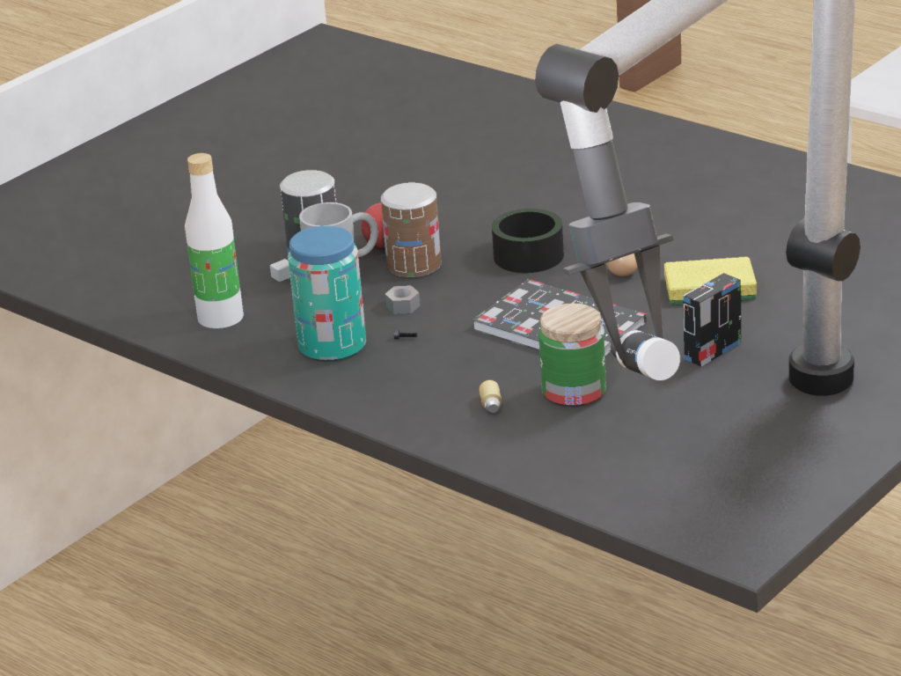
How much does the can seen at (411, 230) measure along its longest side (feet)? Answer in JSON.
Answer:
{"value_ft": 0.4}
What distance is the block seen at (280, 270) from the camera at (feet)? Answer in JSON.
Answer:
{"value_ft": 10.3}
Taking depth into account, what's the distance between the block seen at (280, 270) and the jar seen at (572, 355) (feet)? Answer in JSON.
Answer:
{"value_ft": 1.7}
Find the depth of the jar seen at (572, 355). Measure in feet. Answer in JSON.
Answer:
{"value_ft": 9.1}
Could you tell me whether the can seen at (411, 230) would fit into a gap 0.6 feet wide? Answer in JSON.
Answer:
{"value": true}
